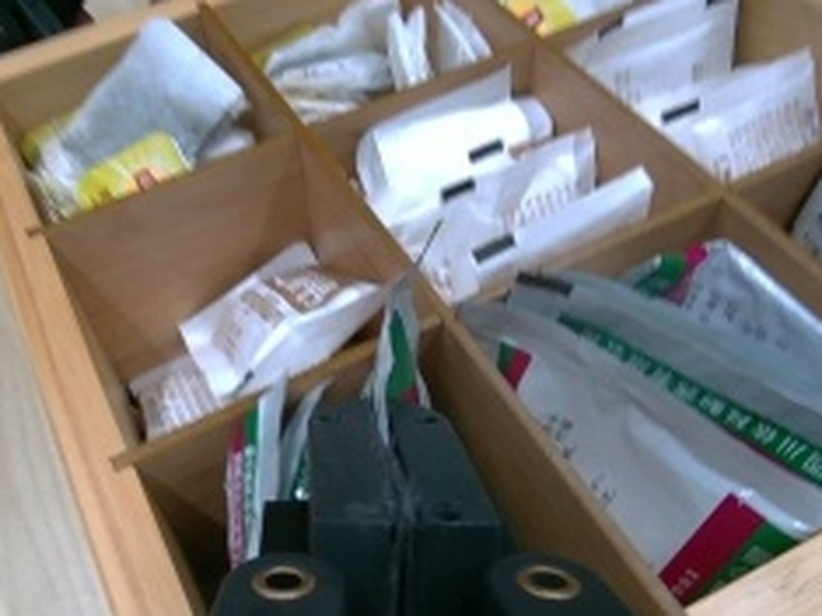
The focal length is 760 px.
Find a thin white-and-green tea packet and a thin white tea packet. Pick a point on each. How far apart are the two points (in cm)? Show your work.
Thin white-and-green tea packet: at (708, 278), depth ≈ 15.8 cm
Thin white tea packet: at (288, 313), depth ≈ 17.8 cm
Difference across the image ≈ 8.8 cm
Depth difference = 17.8 − 15.8 = 2.0 cm
Distance = √(difference across the image² + depth difference²) = √(8.8² + 2.0²) = 9.0 cm
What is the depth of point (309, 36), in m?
0.239
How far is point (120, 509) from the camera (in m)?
0.136
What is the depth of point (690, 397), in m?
0.142
